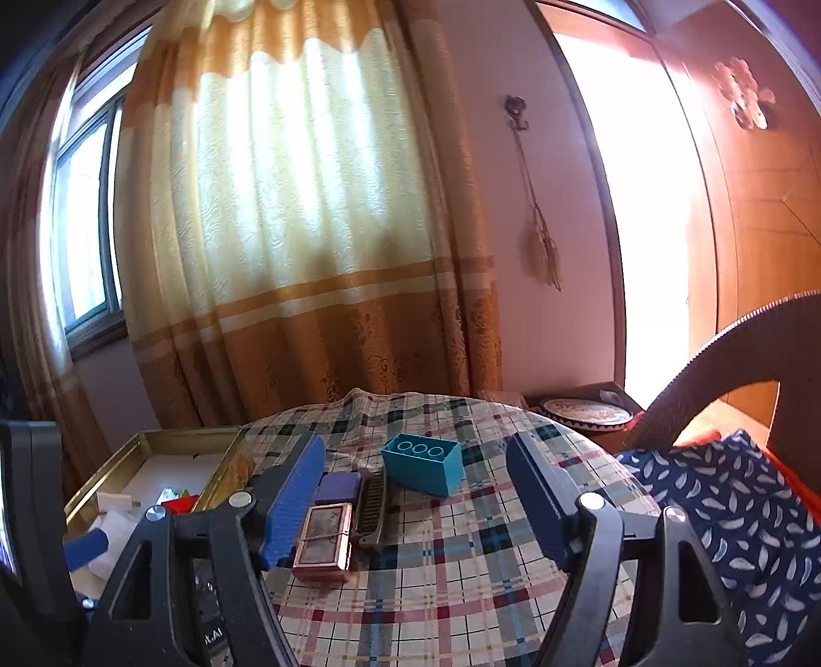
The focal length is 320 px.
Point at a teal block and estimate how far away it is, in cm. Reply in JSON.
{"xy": [423, 464], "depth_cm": 24.8}
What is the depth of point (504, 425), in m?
0.33
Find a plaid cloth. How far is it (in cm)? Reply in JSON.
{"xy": [460, 587], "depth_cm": 16.0}
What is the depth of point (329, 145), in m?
0.58
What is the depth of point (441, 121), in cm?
55.2
